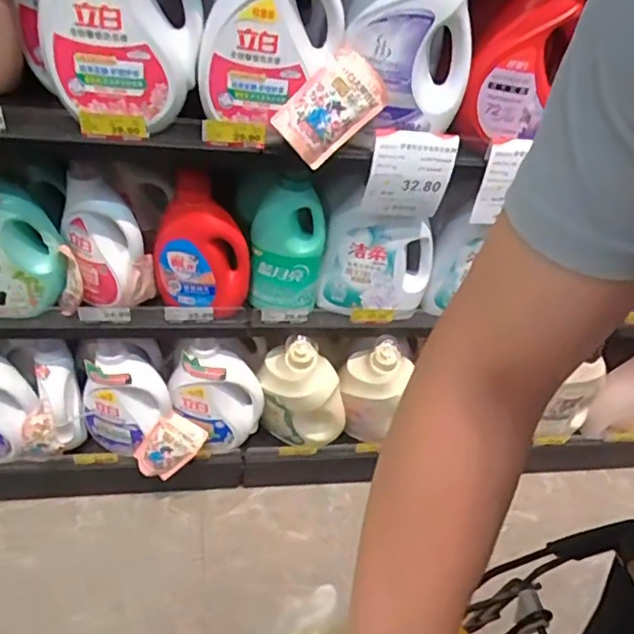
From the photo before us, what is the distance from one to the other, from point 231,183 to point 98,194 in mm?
257

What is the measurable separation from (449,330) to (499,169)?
762 mm

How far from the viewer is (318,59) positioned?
0.900m

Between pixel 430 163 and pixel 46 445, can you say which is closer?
pixel 430 163

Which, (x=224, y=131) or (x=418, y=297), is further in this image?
(x=418, y=297)

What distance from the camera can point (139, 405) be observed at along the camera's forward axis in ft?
4.290

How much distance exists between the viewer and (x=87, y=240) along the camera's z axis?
3.587ft

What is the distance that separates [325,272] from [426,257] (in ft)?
0.672

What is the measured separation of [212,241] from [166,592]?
2.651ft

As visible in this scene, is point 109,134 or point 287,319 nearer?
point 109,134

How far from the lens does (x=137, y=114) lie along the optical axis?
906 millimetres

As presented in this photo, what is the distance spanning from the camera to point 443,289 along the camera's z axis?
1.249 metres

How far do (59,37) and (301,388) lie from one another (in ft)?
2.494

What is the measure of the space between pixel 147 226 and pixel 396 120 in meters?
0.575

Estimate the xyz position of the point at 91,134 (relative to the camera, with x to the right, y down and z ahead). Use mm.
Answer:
(-344, -277, 892)

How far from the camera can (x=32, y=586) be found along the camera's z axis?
1270 mm

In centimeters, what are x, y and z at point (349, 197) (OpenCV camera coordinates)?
(6.1, -22.3, 109.7)

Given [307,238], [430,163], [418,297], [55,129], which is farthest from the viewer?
[418,297]

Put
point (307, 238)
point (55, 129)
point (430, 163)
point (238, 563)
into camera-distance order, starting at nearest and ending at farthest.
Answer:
1. point (55, 129)
2. point (430, 163)
3. point (307, 238)
4. point (238, 563)

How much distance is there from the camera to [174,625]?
1293 mm

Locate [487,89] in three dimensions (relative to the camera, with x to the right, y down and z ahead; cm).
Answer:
(28.4, -37.9, 97.8)

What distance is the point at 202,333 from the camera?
1.196 m

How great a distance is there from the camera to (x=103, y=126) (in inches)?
35.33
